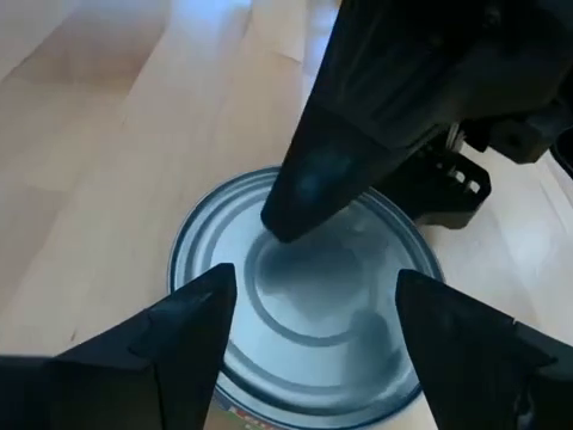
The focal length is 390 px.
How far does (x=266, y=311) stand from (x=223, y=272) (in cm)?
2.1

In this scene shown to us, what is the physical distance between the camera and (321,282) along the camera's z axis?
0.390ft

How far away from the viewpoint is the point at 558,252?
7.36 inches

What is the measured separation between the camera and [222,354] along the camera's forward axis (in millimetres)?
90

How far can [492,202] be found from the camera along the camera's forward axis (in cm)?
19.1

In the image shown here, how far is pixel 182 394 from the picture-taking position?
0.066 metres

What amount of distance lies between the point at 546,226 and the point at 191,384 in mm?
195

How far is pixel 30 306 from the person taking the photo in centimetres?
9.1

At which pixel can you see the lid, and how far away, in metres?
(308, 300), 0.115 metres

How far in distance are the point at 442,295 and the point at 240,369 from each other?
5.3 centimetres

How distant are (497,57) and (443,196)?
0.081 metres

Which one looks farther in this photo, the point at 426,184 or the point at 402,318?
the point at 426,184

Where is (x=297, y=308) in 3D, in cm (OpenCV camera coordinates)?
(0.3, 2.8, 11.4)

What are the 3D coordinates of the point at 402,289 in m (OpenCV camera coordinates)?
(0.031, 0.020, 0.103)

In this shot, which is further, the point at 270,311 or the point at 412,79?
the point at 270,311

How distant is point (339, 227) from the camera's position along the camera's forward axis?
0.408 ft

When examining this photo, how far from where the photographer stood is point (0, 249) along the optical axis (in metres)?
0.094

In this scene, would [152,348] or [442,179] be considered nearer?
[152,348]
